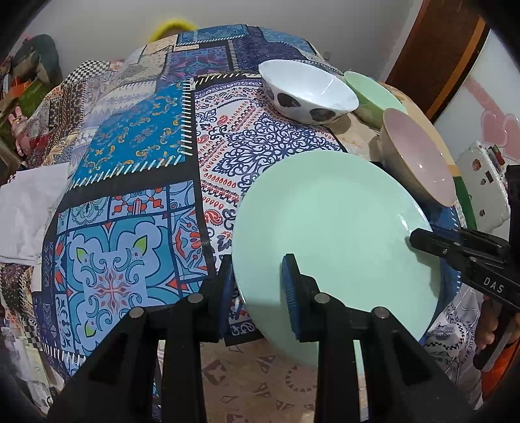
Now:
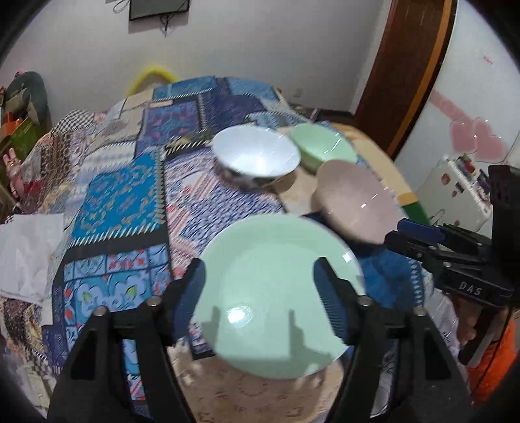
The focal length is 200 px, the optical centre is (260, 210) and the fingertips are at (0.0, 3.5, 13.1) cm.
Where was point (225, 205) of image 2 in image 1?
[276, 136]
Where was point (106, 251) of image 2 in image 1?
[110, 192]
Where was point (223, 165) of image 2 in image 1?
[271, 92]
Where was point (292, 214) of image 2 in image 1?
[358, 156]
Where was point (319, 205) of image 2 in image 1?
[379, 154]
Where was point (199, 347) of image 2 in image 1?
[238, 325]
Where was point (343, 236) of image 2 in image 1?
[411, 190]
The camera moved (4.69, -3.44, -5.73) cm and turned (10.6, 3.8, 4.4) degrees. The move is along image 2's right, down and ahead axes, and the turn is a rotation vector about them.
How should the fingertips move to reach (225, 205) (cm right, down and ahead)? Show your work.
In image 1: (276, 136)
Lens distortion: small
With the camera's turn undone = (276, 136) rotated by (-10.6, -3.8, -4.4) degrees = (258, 175)
Shift in x = 258 - 225 = 33 px
Pixels from centre = 258 - 260 = -2 px
Depth = (focal length · move right - pixels from centre · move ahead) / shift = (200 · 4.69 - (-2) · (-5.73)) / 33 = (938 - 11.46) / 33 = 926.54 / 33 = 28.1 cm
Right of the camera = (x - centre x) · depth / focal length = (225 - 260) · 28.1 / 200 = -4.9 cm
Down from the camera = (y - centre y) · depth / focal length = (205 - 210) · 28.1 / 200 = -0.7 cm
Offset = (right, down, depth) - fingertips = (-4.9, -0.7, 28.1) - (0.0, 3.5, 13.1) = (-4.9, -4.2, 15.0) cm
Between the fingers? no
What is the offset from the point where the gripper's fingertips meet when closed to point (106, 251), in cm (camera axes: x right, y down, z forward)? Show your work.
In image 1: (110, 192)
Lens distortion: too large to triangulate
Estimated depth ≈ 21.7 cm
Right of the camera ≈ -21.8 cm
Down from the camera ≈ 5.8 cm
Offset = (right, down, depth) - fingertips = (-21.8, 5.8, 21.7) - (0.0, 3.5, 13.1) = (-21.8, 2.3, 8.6) cm
Between the fingers? no
